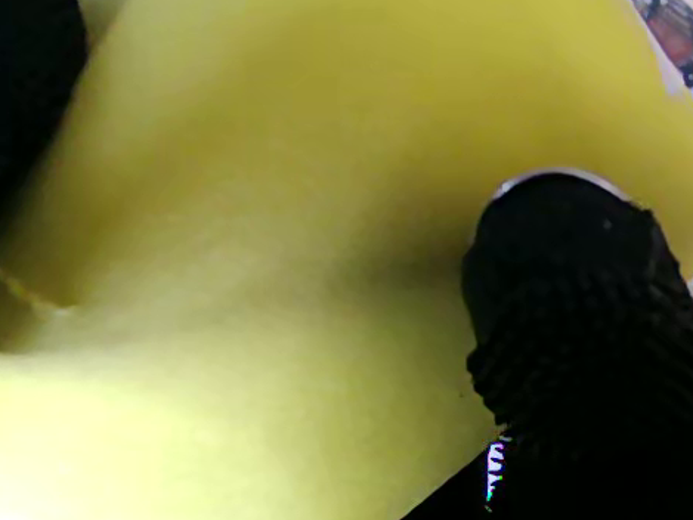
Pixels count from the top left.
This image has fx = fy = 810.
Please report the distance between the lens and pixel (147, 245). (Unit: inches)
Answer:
3.7 inches
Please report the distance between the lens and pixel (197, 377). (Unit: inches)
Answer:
4.0 inches
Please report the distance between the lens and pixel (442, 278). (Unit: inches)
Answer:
3.8 inches
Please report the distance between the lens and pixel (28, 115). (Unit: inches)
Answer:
3.5 inches
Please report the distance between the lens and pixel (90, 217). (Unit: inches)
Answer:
3.7 inches
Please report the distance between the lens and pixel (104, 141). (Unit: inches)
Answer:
3.6 inches
